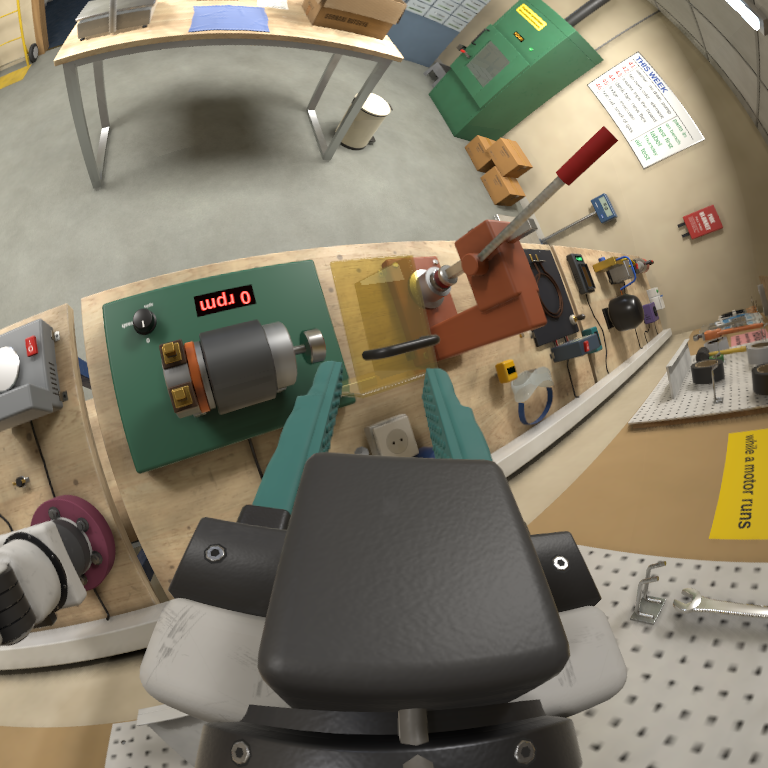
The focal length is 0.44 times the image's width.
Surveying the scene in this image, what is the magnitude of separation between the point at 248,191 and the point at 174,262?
1.908 feet

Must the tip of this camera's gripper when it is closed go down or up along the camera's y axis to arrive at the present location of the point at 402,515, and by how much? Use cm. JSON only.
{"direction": "down", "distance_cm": 1.8}

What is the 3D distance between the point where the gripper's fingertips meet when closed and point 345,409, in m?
0.508

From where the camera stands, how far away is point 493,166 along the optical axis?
2.462m

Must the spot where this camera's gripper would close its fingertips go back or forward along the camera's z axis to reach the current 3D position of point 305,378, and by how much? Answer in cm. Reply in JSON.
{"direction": "forward", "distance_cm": 41.9}

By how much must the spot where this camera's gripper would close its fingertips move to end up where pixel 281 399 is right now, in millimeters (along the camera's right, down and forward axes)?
(-177, 29, 393)

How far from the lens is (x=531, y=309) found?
53.0 centimetres

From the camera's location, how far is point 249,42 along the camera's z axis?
0.757 metres

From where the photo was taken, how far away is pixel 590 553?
13.51 inches

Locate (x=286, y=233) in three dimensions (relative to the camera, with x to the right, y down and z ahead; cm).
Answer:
(-51.6, -79.7, 160.6)

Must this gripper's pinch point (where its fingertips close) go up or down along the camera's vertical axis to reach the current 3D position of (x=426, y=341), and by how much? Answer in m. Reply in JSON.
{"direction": "up", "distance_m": 0.039}

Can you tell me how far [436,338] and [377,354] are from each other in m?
0.065

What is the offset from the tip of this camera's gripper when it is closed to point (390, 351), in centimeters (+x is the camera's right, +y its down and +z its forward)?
(0.6, -2.7, 13.0)

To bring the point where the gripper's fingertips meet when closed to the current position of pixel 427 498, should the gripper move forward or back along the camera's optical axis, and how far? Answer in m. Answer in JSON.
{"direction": "back", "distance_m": 0.126}

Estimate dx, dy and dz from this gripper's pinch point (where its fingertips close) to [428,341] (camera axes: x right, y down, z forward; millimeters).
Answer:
(43, -39, 151)

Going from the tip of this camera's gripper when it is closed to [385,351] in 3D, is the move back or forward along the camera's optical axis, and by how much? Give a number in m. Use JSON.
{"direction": "forward", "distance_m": 0.130}

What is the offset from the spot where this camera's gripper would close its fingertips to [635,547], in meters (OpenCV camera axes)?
(0.343, 0.225, 0.161)

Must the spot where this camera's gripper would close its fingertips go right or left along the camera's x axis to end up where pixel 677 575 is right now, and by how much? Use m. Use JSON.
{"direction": "right", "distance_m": 0.318}

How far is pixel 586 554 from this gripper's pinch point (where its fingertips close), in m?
0.391
